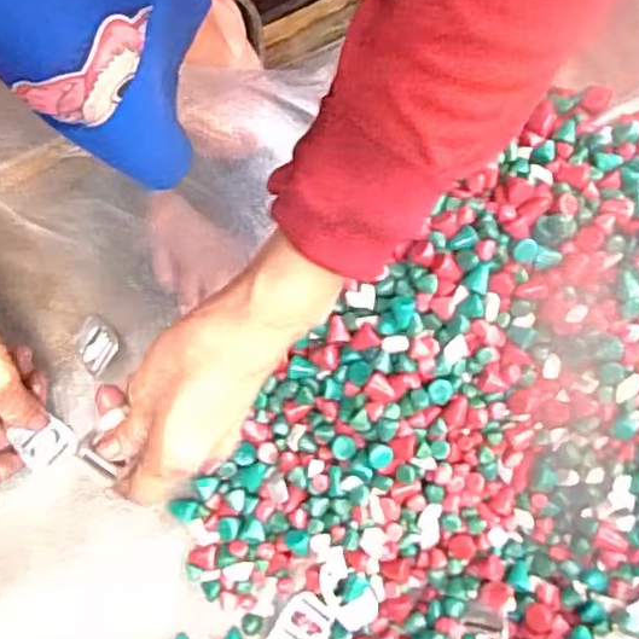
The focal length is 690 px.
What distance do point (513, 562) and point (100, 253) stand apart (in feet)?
1.013

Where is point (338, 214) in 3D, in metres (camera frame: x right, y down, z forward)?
(0.007, -0.040, 0.266)

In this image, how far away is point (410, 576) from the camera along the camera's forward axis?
1.326 ft

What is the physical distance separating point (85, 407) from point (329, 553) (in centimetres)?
17.4

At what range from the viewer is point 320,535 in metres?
0.394

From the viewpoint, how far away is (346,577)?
0.392m

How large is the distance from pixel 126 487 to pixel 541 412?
238mm

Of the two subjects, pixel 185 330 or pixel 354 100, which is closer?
pixel 354 100

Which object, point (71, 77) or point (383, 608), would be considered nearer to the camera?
point (71, 77)

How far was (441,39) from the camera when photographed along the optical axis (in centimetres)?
23.7

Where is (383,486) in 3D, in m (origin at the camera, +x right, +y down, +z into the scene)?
(0.036, 0.095, 0.392)

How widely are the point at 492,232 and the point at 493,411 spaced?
103mm

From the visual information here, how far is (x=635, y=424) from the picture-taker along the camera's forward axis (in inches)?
15.66

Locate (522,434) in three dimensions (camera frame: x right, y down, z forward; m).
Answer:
(0.119, 0.068, 0.407)

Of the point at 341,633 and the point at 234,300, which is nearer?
the point at 234,300

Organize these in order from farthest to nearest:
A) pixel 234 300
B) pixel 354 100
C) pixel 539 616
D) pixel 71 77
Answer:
pixel 539 616 → pixel 234 300 → pixel 354 100 → pixel 71 77

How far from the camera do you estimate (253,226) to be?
392mm

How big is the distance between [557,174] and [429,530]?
22.2cm

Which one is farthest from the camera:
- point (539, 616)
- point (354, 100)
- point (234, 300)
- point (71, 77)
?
point (539, 616)

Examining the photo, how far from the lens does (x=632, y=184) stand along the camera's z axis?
40.8 centimetres

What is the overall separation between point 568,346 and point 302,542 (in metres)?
0.190

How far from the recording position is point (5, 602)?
401 mm

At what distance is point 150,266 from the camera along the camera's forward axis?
1.391 feet
